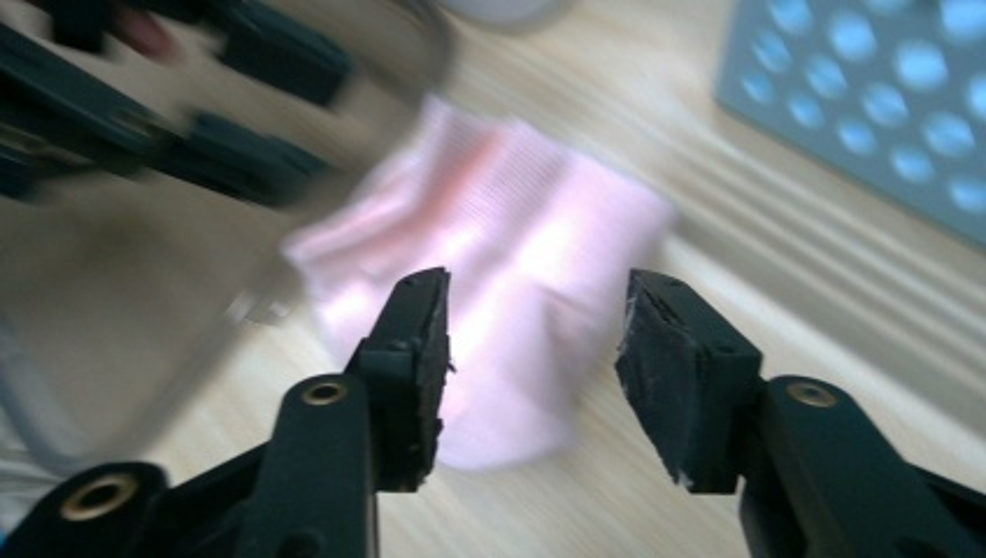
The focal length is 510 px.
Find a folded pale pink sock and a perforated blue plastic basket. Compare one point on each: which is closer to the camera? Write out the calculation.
Folded pale pink sock: pixel (501, 261), depth ≈ 16.9 cm
Perforated blue plastic basket: pixel (873, 105), depth ≈ 12.4 cm
Depths: 12.4 < 16.9
Answer: perforated blue plastic basket
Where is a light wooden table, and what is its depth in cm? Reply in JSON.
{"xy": [747, 245], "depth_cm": 15.9}
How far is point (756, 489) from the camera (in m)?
0.07
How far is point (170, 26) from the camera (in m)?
0.24
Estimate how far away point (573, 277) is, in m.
0.16
